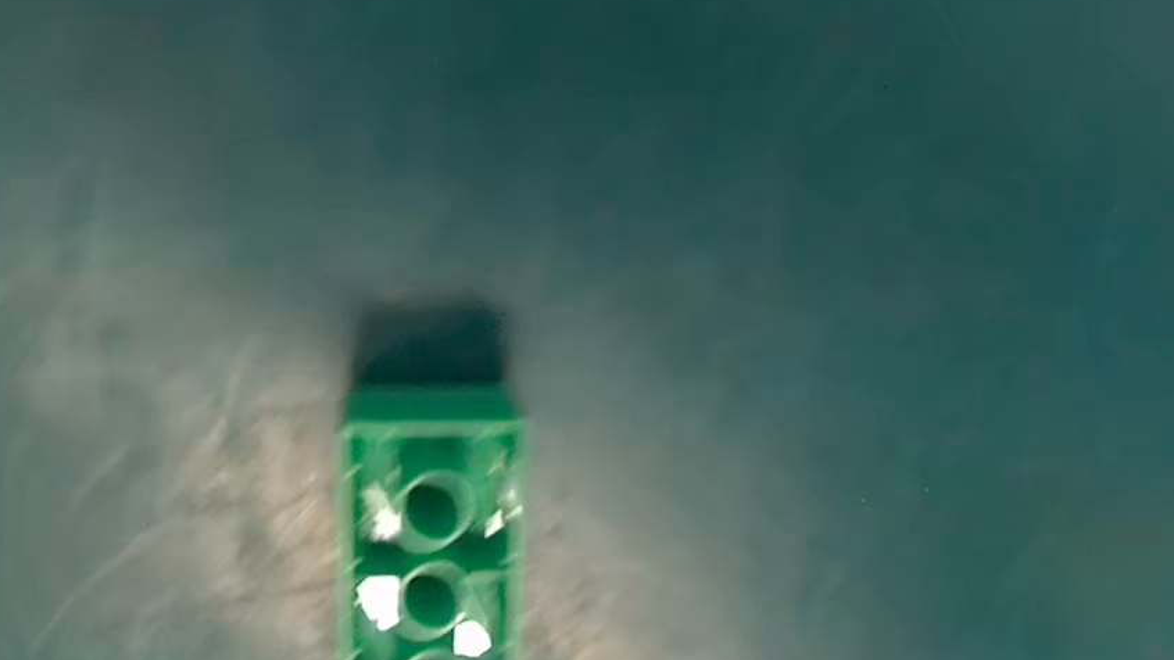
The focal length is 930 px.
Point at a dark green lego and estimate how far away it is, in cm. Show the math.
Position in the image: (432, 441)
Opposite edges: (346, 583), (521, 585)
Size in pixels = √((521 − 346)² + (585 − 583)²) = 175 px
Real size ≈ 3.0 cm
Depth = focal length × real size / size in pixels = 930 × 3.0 / 175 = 15.9 cm
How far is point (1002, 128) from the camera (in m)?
0.191
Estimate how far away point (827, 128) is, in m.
0.184
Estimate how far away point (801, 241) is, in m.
0.188
